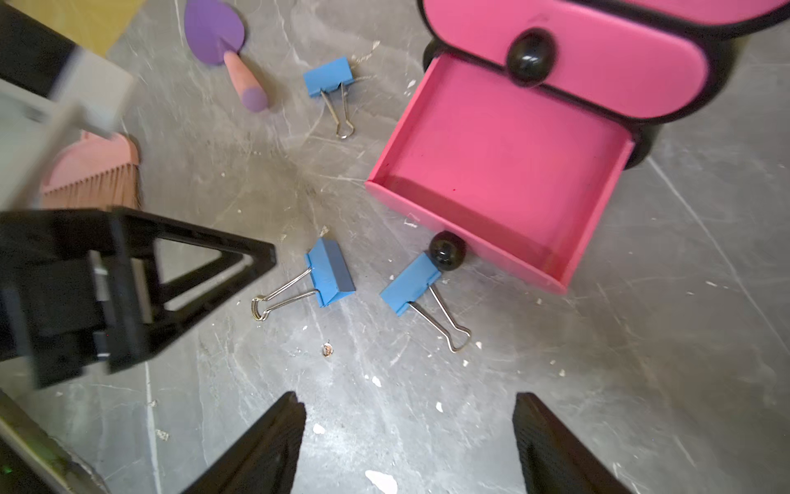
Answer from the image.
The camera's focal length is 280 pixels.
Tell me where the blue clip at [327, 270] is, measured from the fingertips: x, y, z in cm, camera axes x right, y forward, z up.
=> (-6.8, 15.3, 3.2)
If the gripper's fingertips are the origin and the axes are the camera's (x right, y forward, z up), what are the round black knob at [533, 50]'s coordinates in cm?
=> (7.7, 7.1, 16.1)
